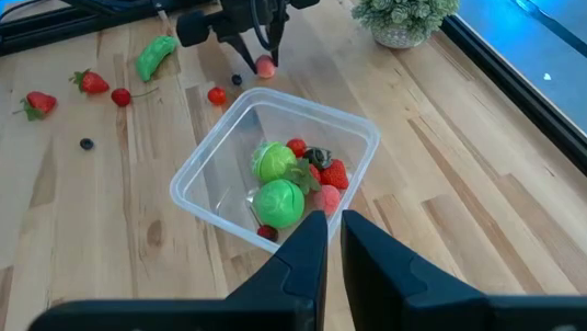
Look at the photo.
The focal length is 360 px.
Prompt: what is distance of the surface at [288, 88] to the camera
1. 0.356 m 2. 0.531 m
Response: 2

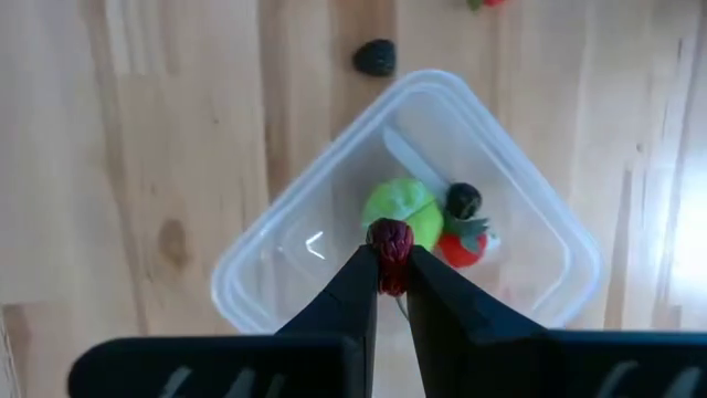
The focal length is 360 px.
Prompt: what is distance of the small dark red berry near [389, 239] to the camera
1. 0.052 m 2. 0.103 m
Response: 2

